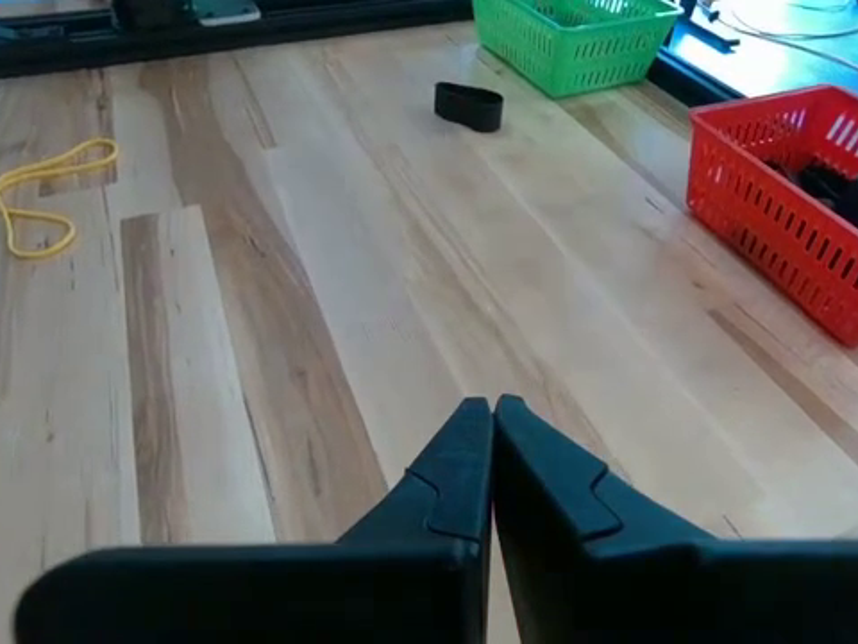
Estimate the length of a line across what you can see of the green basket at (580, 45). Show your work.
Real size ≈ 13.7 cm
Edge pixels: (488, 49), (656, 49)
Apparent size = 656 − 488 = 168 px
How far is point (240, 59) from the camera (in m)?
0.48
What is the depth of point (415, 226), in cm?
33.1
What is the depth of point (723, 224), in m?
0.32
